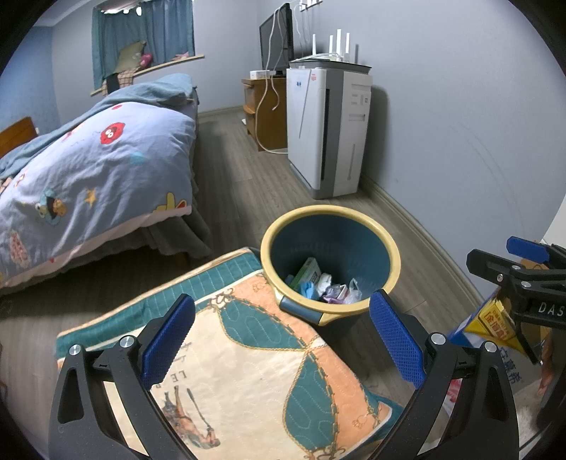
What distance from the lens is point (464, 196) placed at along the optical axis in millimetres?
492

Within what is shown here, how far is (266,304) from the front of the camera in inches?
13.37

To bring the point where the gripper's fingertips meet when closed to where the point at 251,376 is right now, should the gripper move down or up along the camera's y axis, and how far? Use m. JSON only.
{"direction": "down", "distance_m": 0.165}

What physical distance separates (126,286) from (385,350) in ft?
2.817

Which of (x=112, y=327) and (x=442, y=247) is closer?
(x=112, y=327)

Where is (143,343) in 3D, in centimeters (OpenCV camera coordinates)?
(-5.4, 4.2, 6.4)

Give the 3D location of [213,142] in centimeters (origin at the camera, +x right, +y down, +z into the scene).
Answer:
(-57.2, -75.2, 162.0)

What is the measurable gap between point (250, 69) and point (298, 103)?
223.4 centimetres

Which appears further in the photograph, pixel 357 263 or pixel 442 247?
pixel 442 247

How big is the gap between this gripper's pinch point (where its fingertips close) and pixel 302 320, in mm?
213

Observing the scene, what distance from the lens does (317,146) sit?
2.624ft

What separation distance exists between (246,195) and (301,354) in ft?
2.708

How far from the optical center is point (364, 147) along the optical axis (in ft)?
3.034

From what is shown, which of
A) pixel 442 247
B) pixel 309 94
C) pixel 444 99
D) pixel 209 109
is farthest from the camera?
pixel 209 109

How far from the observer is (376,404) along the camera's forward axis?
21.1cm

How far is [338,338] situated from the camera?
51.3 centimetres

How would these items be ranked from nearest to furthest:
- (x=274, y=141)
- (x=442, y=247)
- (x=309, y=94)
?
(x=442, y=247) < (x=309, y=94) < (x=274, y=141)

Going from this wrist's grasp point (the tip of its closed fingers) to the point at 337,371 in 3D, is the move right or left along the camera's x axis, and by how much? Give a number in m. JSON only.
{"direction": "right", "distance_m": 0.076}

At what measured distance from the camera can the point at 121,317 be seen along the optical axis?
29.7cm

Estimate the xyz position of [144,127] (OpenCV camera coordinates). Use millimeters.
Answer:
(-317, -244, 381)

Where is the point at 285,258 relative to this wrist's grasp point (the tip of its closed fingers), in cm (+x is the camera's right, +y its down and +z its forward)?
(0.6, 2.2, 36.8)

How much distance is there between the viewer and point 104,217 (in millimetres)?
396

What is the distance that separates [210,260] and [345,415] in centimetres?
62.7

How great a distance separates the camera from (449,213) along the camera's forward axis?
567mm

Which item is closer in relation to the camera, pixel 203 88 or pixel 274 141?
pixel 274 141

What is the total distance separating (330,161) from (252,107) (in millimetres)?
784

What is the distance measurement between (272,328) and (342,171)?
773mm
